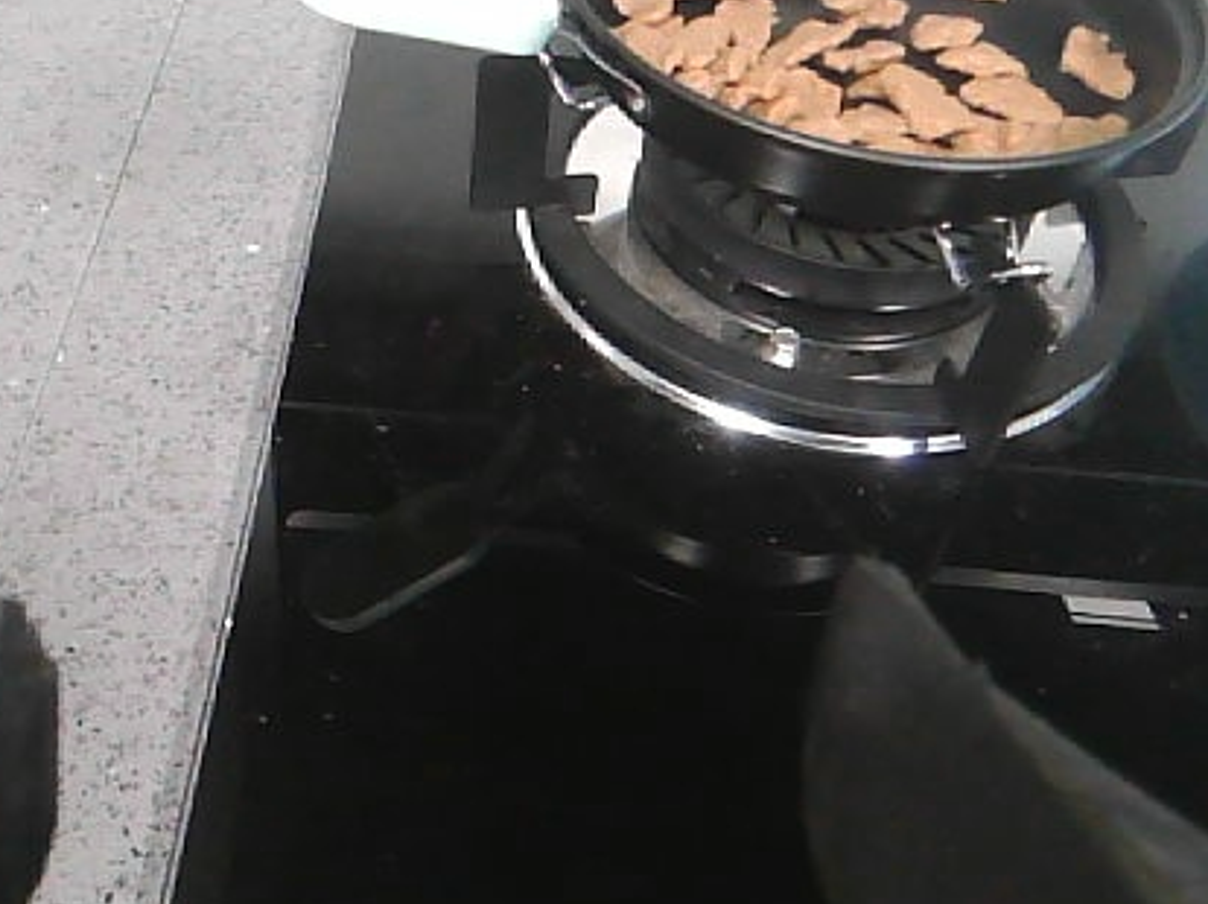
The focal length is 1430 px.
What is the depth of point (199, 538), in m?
0.343
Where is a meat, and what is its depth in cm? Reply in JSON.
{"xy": [1089, 59], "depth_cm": 37.8}
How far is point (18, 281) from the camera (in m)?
0.400
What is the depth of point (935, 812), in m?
0.095
